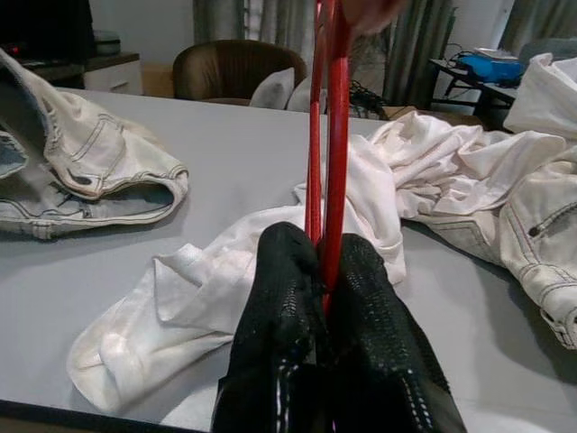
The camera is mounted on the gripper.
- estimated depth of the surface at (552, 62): 40.1 centimeters.
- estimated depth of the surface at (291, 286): 6.6 centimeters.
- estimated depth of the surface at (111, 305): 25.8 centimeters.
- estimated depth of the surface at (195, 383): 20.7 centimeters.
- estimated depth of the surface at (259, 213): 33.9 centimeters.
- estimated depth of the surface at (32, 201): 34.9 centimeters.
